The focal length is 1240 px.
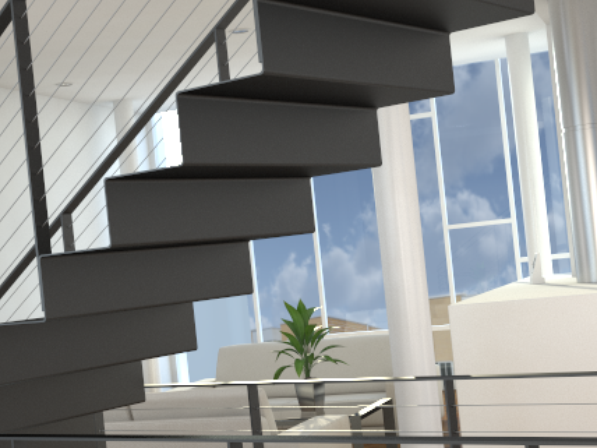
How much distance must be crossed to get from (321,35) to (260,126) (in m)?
0.31

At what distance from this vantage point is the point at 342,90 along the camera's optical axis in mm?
3116

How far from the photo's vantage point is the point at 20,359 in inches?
131

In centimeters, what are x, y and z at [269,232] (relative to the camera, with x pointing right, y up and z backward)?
(-8, -2, -353)

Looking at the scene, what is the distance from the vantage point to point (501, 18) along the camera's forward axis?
3.35 metres

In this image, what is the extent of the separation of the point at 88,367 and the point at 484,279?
620 cm

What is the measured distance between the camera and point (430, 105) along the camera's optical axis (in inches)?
375

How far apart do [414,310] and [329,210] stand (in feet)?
17.9

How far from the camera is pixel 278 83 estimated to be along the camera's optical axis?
2863 millimetres

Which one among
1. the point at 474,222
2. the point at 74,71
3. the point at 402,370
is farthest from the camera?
the point at 474,222

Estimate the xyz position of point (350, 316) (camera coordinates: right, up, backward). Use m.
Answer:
(0.40, -0.72, -9.72)

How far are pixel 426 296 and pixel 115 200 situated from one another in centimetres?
167

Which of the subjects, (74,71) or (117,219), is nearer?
(117,219)

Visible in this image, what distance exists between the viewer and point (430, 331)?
14.3 ft

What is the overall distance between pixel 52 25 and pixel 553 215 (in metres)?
4.43

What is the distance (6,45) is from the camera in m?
6.60

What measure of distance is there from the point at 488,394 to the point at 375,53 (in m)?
2.21

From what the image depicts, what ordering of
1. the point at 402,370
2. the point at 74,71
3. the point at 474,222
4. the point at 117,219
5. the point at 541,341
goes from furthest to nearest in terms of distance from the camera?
the point at 474,222
the point at 74,71
the point at 541,341
the point at 402,370
the point at 117,219

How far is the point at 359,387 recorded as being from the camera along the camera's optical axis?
7741mm

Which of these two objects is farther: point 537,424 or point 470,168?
point 470,168

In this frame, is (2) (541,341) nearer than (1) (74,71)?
Yes

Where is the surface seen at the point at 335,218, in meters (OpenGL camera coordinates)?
(0.28, 0.04, -9.75)

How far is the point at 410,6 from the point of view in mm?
3025
